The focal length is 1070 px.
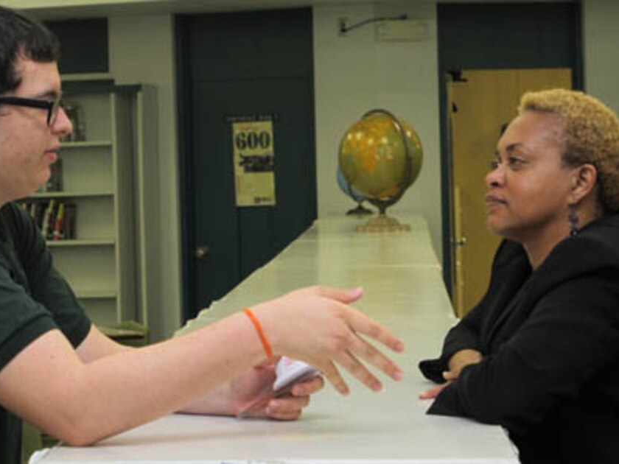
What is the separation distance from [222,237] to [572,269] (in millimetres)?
6717

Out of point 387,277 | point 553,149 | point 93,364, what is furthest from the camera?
point 387,277

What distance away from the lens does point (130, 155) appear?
320 inches

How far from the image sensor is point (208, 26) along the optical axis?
8102mm

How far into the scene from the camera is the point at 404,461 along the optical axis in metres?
1.10

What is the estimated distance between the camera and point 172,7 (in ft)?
25.3

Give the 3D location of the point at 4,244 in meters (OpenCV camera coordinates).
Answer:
(-0.45, 0.02, 1.57)

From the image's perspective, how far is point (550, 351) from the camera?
147cm

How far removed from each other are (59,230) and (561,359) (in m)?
6.92

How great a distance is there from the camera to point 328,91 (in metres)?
7.87

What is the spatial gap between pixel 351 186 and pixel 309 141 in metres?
3.28

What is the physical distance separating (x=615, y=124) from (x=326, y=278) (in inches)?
47.7

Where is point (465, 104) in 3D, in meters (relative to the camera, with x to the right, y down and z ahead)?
(1.15, -0.94, 7.92)

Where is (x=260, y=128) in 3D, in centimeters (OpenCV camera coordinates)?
(-37, -78, 810)

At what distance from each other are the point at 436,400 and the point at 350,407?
0.12 metres

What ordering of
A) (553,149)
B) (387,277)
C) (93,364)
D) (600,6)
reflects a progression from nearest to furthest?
(93,364) < (553,149) < (387,277) < (600,6)

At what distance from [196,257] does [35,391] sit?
702 centimetres

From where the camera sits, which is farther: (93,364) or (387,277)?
(387,277)

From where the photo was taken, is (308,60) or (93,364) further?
(308,60)

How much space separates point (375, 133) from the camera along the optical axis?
185 inches

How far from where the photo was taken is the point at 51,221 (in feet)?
26.4

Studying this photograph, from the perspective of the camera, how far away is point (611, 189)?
6.28ft
